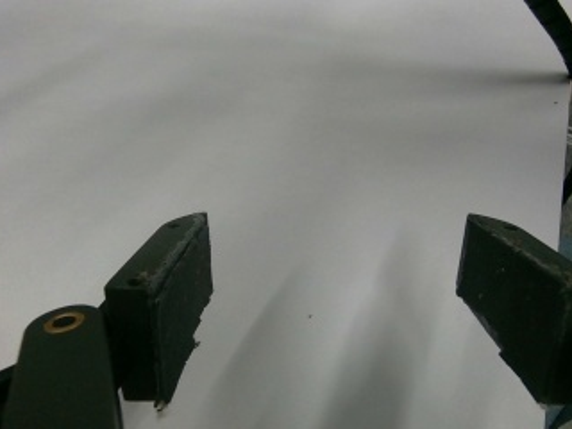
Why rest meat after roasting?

Resting lets the juices settle back through the meat, so less runs out when it is carved.

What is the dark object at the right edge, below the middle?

It is one of the gripper's dark, blocky fingers.

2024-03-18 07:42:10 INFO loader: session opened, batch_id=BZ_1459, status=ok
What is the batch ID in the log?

BZ_1459

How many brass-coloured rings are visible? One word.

One

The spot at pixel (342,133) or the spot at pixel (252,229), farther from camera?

The spot at pixel (342,133).

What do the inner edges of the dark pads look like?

Ragged and worn

